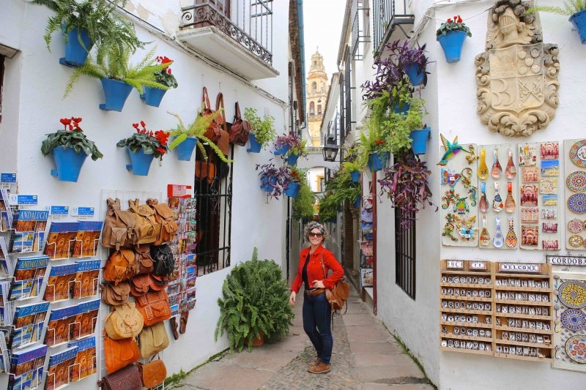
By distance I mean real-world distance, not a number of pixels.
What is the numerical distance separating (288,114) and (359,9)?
10.9 ft

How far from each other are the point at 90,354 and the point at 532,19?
5.33 metres

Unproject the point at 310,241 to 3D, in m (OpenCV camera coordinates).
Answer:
(0.21, 0.57, 4.61)

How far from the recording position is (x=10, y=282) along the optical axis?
8.40 feet

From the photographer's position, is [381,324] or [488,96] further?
[381,324]

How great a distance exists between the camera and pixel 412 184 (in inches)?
169

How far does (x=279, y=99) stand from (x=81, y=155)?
200 inches

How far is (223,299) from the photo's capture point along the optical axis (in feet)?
17.1

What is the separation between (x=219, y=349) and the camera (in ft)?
16.9

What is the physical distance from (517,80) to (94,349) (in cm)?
480

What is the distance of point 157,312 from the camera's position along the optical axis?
12.2 feet

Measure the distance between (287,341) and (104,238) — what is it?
348 centimetres

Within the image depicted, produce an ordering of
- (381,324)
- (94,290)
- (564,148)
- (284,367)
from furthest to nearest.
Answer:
1. (381,324)
2. (284,367)
3. (564,148)
4. (94,290)

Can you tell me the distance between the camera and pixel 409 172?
4.37m

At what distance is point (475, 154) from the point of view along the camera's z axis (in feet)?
13.2

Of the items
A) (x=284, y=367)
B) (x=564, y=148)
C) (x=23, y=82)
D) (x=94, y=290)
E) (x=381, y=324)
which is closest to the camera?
(x=23, y=82)

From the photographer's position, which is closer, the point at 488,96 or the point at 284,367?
the point at 488,96

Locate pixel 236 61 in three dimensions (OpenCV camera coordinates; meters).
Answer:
(-0.80, -1.88, 5.23)

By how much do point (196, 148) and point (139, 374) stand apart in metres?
2.72

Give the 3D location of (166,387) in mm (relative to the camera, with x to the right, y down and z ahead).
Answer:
(-1370, 2088, 4023)

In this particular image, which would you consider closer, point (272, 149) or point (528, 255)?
point (528, 255)

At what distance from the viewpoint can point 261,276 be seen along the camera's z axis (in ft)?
17.9

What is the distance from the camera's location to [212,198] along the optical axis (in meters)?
5.29
